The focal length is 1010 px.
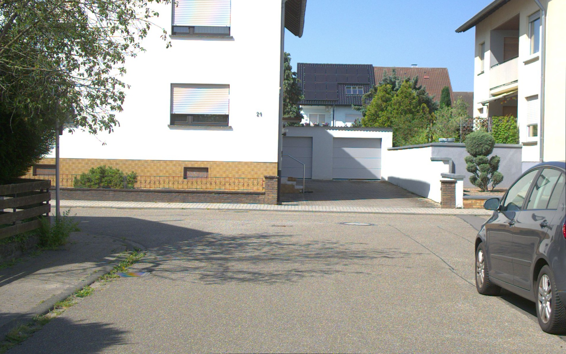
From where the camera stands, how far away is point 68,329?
29.8ft

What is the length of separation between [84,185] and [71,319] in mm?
21804

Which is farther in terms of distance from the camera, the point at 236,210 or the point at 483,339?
the point at 236,210

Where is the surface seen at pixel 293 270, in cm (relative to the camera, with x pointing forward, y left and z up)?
(1373, -17, -131)

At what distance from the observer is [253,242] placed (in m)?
17.9

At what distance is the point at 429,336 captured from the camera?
8.87 meters

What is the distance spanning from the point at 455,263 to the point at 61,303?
273 inches

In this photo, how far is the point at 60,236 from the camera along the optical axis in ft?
53.1

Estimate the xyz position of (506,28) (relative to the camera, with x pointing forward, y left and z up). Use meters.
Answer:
(40.75, -9.07, 5.80)

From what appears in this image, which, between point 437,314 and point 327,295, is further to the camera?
point 327,295

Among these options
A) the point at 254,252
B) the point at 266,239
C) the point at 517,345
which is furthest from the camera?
the point at 266,239

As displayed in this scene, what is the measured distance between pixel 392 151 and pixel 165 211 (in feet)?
87.9

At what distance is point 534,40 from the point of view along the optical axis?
3486 centimetres

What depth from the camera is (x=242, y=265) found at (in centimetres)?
1431

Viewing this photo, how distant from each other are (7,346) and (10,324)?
1121 millimetres

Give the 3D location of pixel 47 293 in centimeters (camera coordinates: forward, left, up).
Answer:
(1119, 259, -132)

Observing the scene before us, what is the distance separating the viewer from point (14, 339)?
27.9ft

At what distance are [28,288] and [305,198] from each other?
2221cm

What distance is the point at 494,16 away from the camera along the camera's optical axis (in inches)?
1555

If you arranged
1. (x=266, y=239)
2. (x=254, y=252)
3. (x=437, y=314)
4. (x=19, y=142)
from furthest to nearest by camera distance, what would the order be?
(x=266, y=239)
(x=19, y=142)
(x=254, y=252)
(x=437, y=314)

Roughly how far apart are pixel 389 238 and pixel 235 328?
1027 centimetres

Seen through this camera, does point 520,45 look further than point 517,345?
Yes

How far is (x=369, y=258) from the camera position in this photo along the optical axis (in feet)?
50.5
